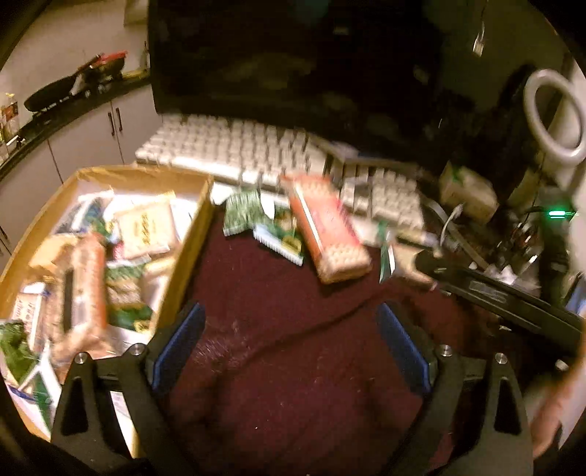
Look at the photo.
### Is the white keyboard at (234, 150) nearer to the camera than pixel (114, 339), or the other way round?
Pixel (114, 339), it seems.

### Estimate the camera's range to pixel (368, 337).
Pixel (368, 337) sits about 16.8 cm away.

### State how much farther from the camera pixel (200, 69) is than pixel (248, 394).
Around 13.2 cm, I think.

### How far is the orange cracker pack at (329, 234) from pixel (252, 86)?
Looks like 25.8 cm.

